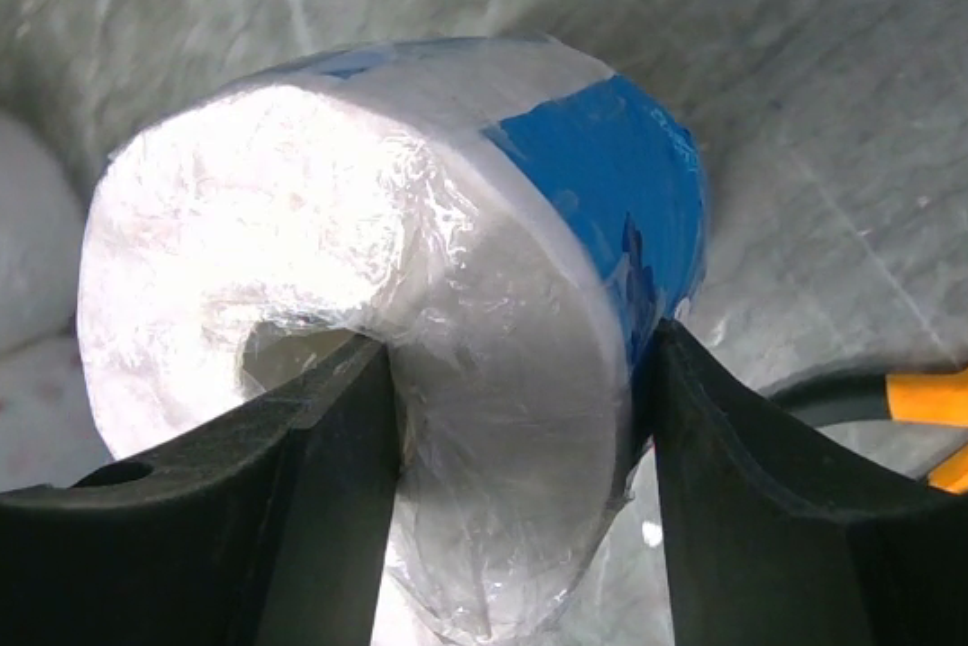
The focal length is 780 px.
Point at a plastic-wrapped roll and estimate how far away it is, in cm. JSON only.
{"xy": [430, 197], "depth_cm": 11.5}
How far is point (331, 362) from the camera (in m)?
0.115
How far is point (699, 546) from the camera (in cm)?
8.8
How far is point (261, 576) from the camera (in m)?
0.072
